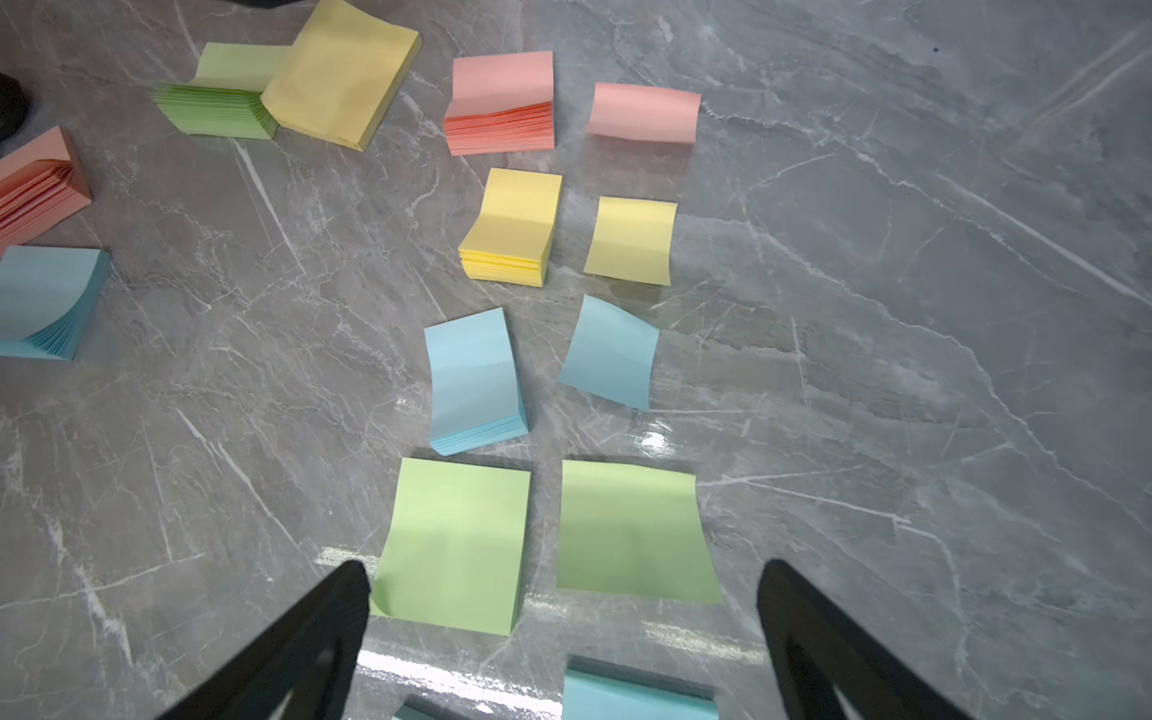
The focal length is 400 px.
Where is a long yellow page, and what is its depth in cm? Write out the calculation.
Position in the image: (350, 58)
Edge pixels: (291, 47), (390, 101)
Size in the image = √((390 - 291)² + (101 - 47)²) = 113 px
Actual size ≈ 8.1 cm
Depth = focal length × actual size / size in the image = 400 × 8.1 / 113 = 28.7 cm
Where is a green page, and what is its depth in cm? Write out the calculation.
Position in the image: (633, 548)
Edge pixels: (560, 526), (703, 535)
Size in the image = √((703 - 560)² + (535 - 526)²) = 143 px
Actual size ≈ 7.9 cm
Depth = focal length × actual size / size in the image = 400 × 7.9 / 143 = 22.1 cm
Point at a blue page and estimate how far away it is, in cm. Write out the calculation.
Position in the image: (609, 358)
Edge pixels: (602, 396), (629, 314)
Size in the image = √((629 - 602)² + (396 - 314)²) = 86 px
Actual size ≈ 5.1 cm
Depth = focal length × actual size / size in the image = 400 × 5.1 / 86 = 23.7 cm
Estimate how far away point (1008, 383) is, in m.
0.233
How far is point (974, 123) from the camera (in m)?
0.274
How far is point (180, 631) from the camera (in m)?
0.233
